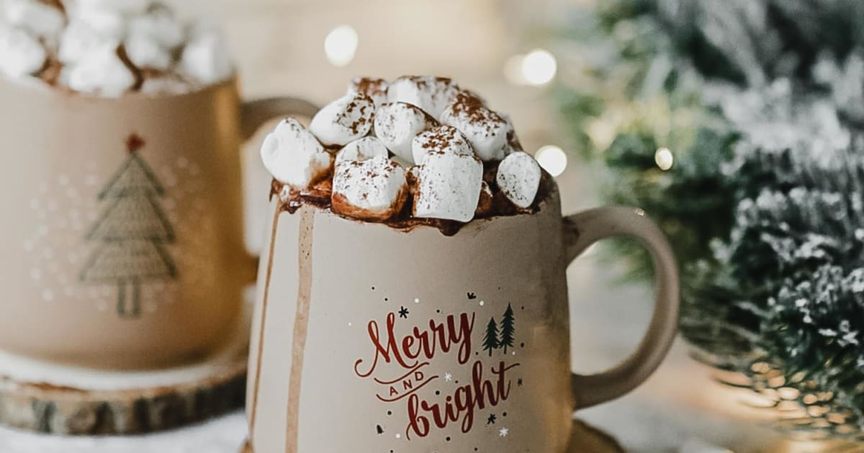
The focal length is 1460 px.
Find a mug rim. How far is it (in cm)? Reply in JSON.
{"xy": [423, 227], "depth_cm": 39.7}
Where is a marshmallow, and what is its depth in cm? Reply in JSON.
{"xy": [369, 189], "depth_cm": 39.4}
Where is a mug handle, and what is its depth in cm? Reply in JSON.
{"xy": [662, 303], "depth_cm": 45.2}
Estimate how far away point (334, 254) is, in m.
0.402
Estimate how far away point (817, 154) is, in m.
0.550
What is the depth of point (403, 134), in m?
0.411
